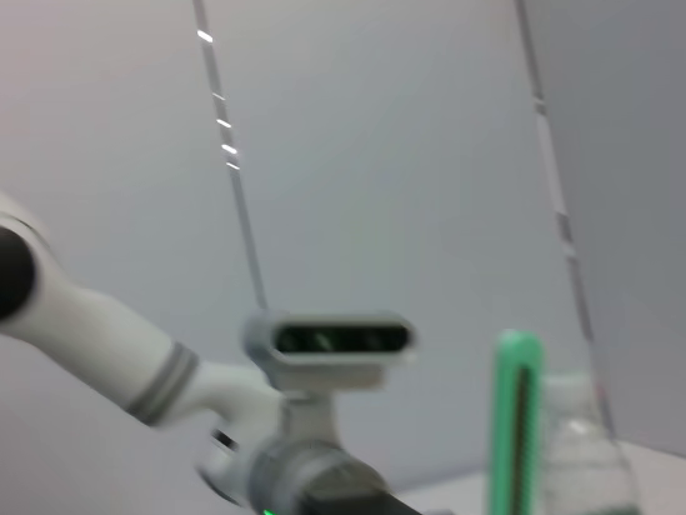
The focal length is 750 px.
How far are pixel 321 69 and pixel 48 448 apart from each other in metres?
0.542

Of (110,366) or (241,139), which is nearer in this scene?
(110,366)

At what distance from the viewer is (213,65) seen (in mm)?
907

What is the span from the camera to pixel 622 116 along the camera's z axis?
836 millimetres

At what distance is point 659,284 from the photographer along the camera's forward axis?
2.713 ft

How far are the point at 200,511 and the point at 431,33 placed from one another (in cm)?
64.8

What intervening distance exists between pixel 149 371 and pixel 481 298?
1.827 ft

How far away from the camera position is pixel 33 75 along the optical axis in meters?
0.865

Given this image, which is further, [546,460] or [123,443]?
[123,443]

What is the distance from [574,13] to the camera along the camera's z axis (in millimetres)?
891

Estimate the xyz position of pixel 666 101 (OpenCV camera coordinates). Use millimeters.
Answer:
(326, -157, 765)

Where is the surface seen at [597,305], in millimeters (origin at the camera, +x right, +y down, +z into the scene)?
(320, 61, 947)

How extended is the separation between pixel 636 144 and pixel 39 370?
70.1cm

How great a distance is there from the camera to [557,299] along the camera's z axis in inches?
38.41

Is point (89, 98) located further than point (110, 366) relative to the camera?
Yes

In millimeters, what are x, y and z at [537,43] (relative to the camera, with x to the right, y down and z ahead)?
(250, -274, 975)

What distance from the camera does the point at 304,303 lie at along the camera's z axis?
0.920m

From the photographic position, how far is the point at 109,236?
0.877 meters

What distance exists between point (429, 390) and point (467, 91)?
0.383m

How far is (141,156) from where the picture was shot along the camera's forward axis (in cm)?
88.7

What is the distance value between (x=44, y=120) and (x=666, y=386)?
759mm
